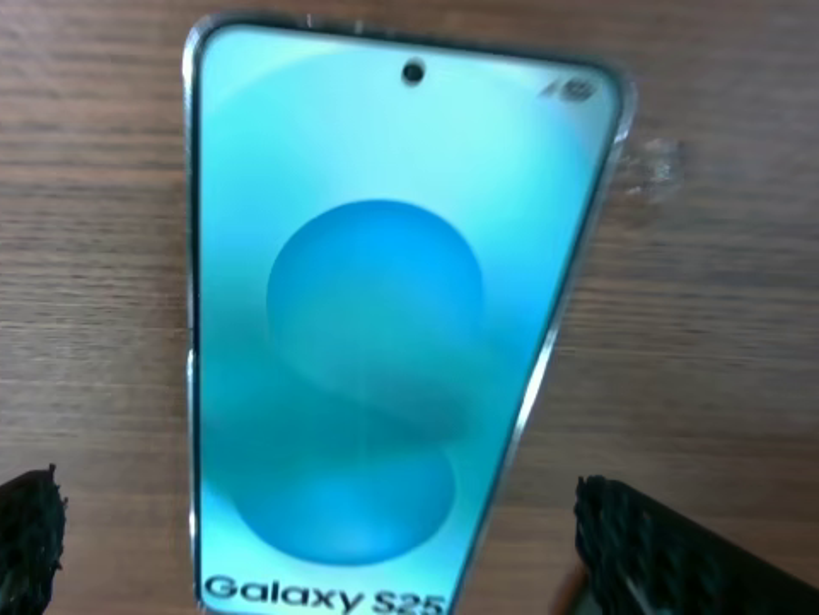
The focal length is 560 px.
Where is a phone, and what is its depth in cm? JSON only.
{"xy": [403, 154], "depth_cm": 9.5}
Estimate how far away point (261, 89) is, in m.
0.091
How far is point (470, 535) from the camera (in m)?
0.138
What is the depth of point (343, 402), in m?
0.116
